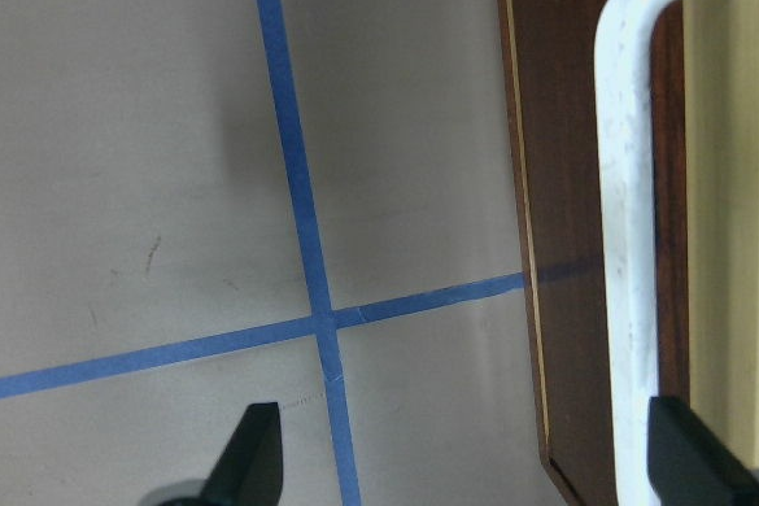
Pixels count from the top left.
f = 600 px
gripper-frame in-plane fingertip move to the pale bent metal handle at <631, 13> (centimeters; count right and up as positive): [3.7, 10.1]
